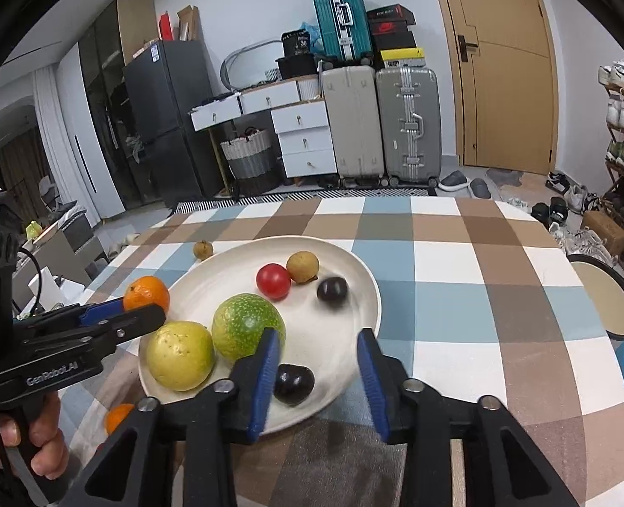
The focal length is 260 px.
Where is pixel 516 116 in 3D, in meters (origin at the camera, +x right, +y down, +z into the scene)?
(1.515, -1.073, 1.318)

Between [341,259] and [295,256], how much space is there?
0.040 metres

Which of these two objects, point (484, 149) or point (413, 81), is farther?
point (484, 149)

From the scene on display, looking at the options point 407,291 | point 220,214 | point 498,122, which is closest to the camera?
point 407,291

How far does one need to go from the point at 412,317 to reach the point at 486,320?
0.061 meters

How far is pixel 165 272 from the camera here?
315mm

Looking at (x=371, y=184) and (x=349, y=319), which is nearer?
(x=349, y=319)

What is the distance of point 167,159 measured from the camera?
5.887 feet

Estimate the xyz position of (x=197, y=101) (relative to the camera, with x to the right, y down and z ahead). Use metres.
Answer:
(-0.895, -1.211, 1.674)

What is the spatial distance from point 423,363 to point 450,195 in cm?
140.9

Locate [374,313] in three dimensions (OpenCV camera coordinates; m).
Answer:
(0.041, 0.039, 0.164)

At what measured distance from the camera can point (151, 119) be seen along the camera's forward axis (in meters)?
1.593

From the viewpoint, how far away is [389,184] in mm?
1509

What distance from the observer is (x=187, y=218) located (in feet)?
1.531

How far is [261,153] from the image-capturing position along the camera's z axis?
165.8 centimetres

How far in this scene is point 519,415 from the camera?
97 mm

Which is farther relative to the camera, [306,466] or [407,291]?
[407,291]

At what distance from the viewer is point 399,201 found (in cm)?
34.6

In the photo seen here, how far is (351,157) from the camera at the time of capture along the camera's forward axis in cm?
151.7

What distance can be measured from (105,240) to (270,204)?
2609mm

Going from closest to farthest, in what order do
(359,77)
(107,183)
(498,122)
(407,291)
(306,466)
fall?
(306,466) < (407,291) < (359,77) < (498,122) < (107,183)

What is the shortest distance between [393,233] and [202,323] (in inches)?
8.61

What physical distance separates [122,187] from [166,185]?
0.831m
